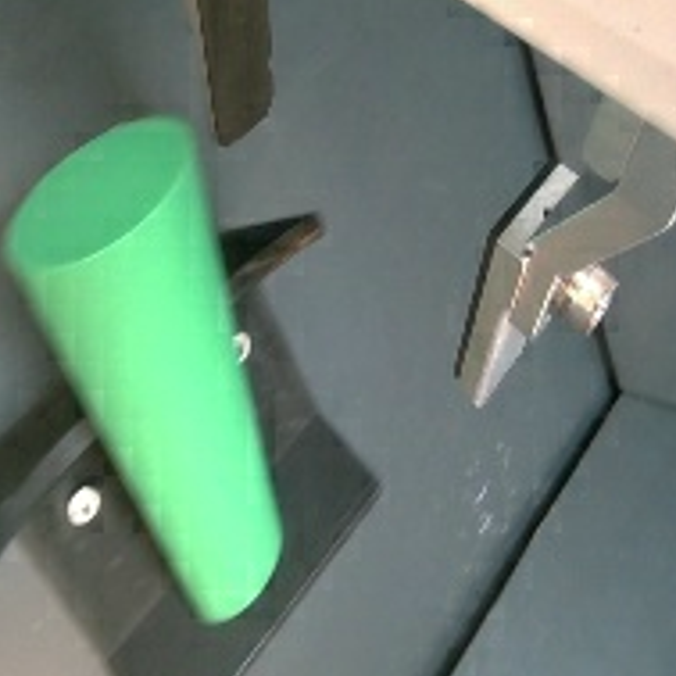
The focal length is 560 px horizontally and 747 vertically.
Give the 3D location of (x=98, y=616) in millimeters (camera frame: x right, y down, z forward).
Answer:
(-93, 81, 213)

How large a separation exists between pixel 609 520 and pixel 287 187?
26.5 centimetres

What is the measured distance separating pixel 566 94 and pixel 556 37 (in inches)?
11.59

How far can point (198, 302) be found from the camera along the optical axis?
0.434 ft

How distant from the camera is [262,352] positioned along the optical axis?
24.8 cm

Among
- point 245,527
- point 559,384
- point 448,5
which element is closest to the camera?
point 245,527

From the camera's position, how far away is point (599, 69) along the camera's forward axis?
3.04 inches

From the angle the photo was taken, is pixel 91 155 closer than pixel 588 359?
Yes

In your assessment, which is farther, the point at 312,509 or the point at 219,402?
the point at 312,509

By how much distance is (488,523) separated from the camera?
0.345m

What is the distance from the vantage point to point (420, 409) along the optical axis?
0.310 metres

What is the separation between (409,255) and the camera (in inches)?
11.82

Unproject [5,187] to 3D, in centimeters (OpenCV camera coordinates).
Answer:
(-12.0, -4.1, 19.6)

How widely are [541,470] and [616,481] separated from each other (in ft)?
0.169

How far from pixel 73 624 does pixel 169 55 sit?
17.5 cm

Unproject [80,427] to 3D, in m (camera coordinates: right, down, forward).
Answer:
(-0.074, 0.019, 0.158)

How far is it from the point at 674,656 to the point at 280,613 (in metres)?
0.253

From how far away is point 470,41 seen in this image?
1.043 ft

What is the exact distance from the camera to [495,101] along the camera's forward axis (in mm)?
331

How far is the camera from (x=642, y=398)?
40.3 cm

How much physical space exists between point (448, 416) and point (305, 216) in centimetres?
17.0

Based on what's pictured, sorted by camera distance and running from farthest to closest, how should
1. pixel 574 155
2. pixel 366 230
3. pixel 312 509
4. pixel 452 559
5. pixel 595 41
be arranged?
pixel 574 155
pixel 452 559
pixel 366 230
pixel 312 509
pixel 595 41

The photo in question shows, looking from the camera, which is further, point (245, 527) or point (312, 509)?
point (312, 509)
